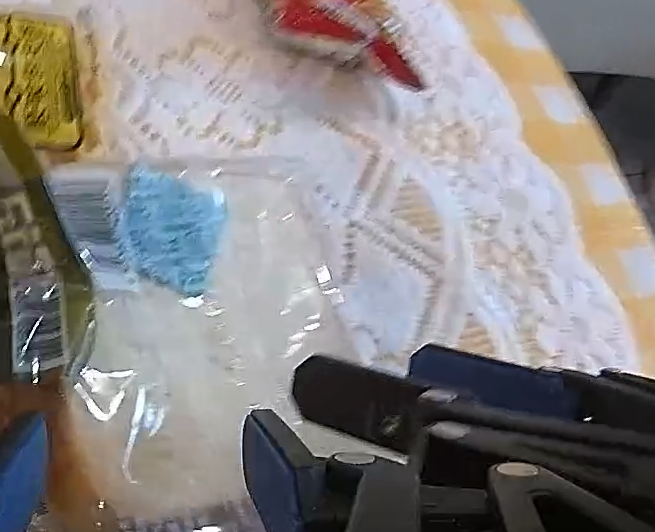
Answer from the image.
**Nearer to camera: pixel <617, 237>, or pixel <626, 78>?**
Between pixel <617, 237> and pixel <626, 78>, the one more in the foreground is pixel <617, 237>.

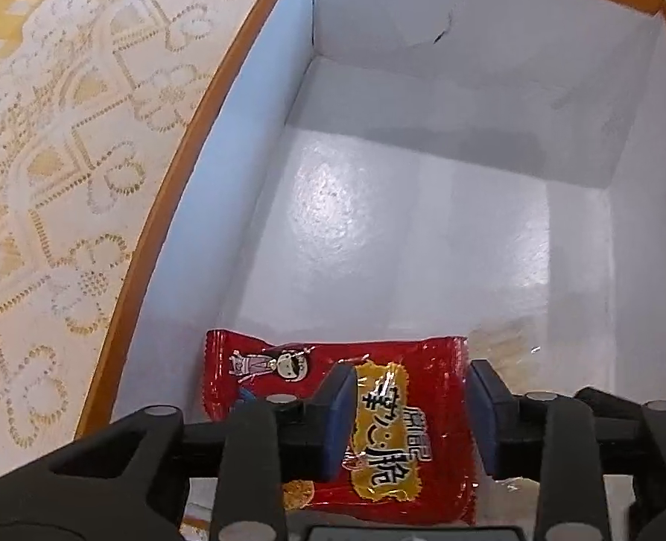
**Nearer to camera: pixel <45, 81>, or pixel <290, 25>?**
Between pixel <45, 81> and pixel <290, 25>, the one more in the foreground is pixel <290, 25>.

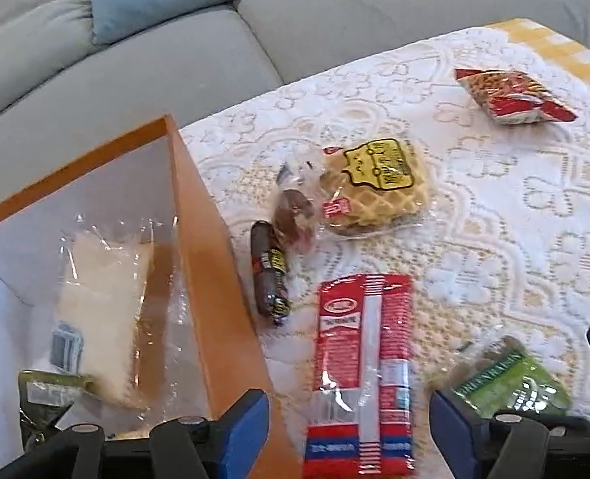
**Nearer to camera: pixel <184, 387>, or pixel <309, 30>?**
Between pixel <184, 387> and pixel <309, 30>, the one more in the foreground is pixel <184, 387>.

